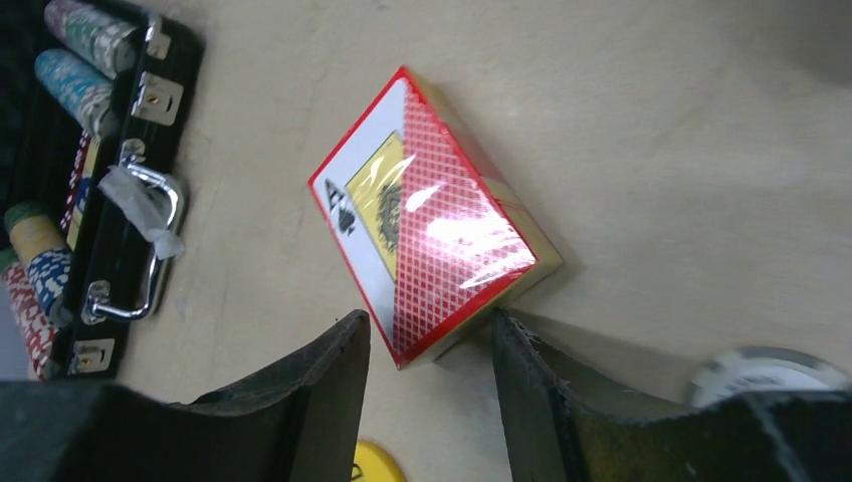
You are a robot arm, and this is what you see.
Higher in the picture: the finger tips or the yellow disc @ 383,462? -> The finger tips are higher in the picture.
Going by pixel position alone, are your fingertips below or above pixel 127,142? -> The fingertips appear below pixel 127,142 in the camera image.
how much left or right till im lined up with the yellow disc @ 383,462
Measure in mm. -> Maybe 19 mm left.
